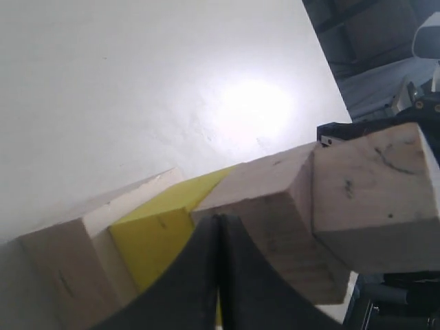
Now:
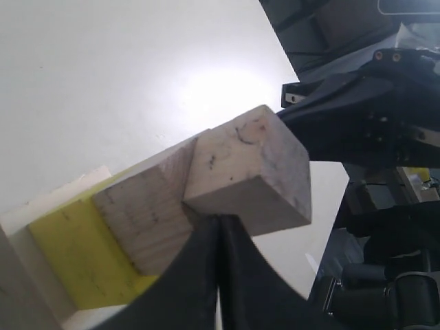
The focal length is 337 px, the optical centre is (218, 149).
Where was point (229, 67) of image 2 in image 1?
[278, 72]
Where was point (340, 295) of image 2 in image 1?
[378, 320]
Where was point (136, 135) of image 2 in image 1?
[191, 135]
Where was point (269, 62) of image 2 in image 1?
[313, 69]
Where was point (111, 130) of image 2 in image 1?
[169, 128]
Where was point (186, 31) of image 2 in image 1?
[240, 31]
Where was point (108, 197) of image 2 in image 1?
[219, 210]
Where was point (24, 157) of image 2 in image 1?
[89, 150]
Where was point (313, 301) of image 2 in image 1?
[348, 323]
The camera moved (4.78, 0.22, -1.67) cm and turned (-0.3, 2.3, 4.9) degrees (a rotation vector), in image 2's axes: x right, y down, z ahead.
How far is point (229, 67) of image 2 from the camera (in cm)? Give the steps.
Match in image 1: (278, 72)
Lens distortion: small
With the camera's turn undone = (278, 72) rotated by (0.3, -2.3, -4.9) degrees = (257, 66)
Disparity in x = 257 − 229 = 28 px
Pixels from centre = 257 − 218 = 39 px
Depth = (focal length × move right − pixels from centre × move ahead) ÷ disparity = (337 × 4.78 − 39 × (-1.67)) ÷ 28 = (1610.86 − (-65.13)) ÷ 28 = 1675.99 ÷ 28 = 59.9 cm
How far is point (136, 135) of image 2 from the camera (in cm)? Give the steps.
Match in image 1: (191, 135)
Lens distortion: small
With the camera's turn undone = (191, 135) rotated by (0.3, -2.3, -4.9) degrees = (176, 136)
Disparity in x = 176 − 136 = 40 px
Pixels from centre = 176 − 218 = -42 px
Depth = (focal length × move right − pixels from centre × move ahead) ÷ disparity = (337 × 4.78 − (-42) × (-1.67)) ÷ 40 = (1610.86 − 70.14) ÷ 40 = 1540.72 ÷ 40 = 38.5 cm
